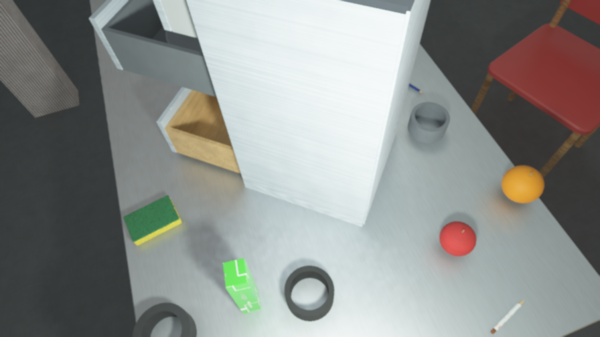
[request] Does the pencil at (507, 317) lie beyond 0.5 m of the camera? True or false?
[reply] true
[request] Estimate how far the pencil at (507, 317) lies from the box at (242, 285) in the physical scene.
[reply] 0.521 m
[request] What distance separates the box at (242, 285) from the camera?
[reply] 0.686 m
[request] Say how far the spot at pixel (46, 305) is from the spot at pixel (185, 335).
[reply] 1.226 m
